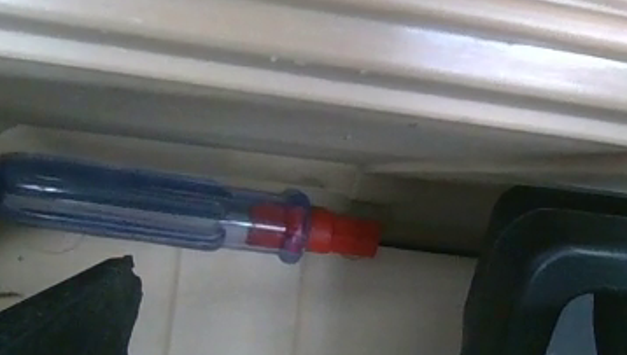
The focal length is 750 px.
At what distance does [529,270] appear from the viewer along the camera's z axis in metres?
0.115

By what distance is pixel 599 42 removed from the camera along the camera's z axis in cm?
7.0

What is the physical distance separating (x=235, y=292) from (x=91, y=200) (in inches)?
2.00

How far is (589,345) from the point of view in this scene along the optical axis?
173 millimetres

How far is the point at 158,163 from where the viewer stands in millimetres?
209

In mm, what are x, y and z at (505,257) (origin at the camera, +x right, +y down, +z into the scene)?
(32, 13, 121)

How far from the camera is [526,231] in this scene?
0.386 ft

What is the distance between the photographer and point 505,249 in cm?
12.1

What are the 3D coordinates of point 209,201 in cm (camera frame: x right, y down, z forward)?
(-2.7, 0.6, 21.0)

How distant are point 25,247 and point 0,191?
2.3cm

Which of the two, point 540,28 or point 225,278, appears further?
point 225,278

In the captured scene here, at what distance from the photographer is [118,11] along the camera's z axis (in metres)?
0.071

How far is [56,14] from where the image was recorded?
0.071 metres

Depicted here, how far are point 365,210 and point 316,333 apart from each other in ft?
0.133

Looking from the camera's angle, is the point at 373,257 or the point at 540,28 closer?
the point at 540,28

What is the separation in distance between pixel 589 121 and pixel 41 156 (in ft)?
0.523

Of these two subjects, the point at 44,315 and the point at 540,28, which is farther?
the point at 44,315

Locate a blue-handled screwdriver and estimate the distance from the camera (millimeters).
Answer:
(162, 212), 207 millimeters
